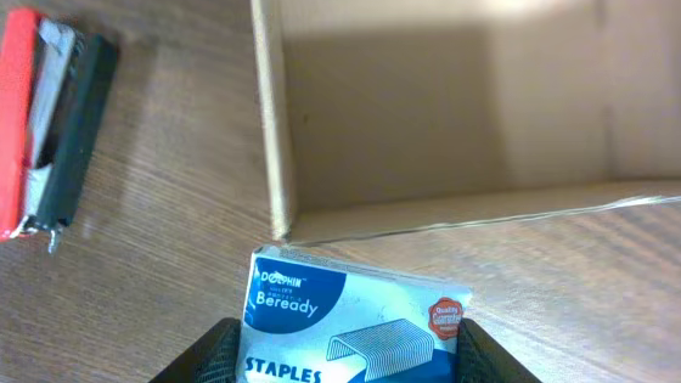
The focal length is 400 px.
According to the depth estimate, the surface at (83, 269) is 8 inches from the camera.
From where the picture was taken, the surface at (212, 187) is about 8 inches away.
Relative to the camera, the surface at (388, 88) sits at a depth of 8 inches.
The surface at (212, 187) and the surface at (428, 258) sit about 5 inches from each other.
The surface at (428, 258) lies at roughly 9 inches from the camera.
